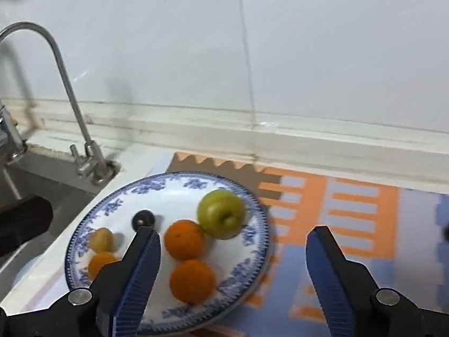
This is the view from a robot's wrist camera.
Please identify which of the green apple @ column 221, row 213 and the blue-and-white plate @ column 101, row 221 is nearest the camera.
The green apple
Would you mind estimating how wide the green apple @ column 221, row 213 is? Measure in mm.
About 50 mm
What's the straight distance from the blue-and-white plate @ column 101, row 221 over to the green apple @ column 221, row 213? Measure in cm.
About 15.4 cm
